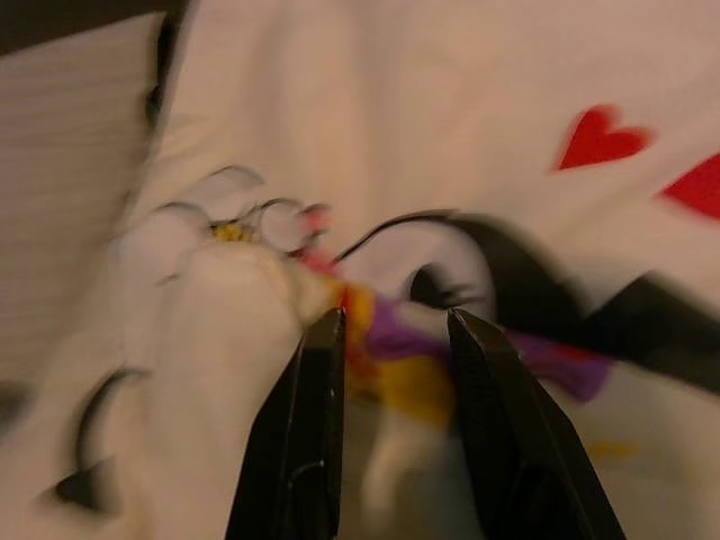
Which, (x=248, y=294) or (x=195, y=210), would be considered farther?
(x=195, y=210)

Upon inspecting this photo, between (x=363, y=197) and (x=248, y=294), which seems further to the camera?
(x=363, y=197)

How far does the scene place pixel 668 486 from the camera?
0.085 m

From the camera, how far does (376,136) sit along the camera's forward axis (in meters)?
0.139

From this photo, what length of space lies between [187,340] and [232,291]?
0.015 meters

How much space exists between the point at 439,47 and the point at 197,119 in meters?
0.092

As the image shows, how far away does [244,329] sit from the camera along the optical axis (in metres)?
0.108

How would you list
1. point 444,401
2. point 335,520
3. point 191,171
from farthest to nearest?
point 191,171, point 444,401, point 335,520

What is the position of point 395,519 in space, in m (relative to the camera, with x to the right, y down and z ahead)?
(0.008, 0.051, 0.094)

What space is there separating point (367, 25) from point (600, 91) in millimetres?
72

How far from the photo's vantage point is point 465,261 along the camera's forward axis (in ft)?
0.385

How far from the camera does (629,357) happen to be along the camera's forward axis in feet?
0.308

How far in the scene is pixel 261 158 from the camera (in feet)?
0.501

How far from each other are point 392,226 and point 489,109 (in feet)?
0.137

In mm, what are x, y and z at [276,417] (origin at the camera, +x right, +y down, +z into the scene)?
(-13, 24, 74)

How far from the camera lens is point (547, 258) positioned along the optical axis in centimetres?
10.9

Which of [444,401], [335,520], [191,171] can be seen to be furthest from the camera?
[191,171]

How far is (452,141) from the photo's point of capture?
12.8cm

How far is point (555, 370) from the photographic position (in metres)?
0.098

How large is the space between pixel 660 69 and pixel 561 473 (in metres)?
0.103

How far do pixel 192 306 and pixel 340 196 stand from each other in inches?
2.11

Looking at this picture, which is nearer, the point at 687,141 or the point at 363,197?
the point at 687,141

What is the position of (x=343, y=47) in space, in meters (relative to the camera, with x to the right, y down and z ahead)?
(-0.005, -0.071, 0.149)
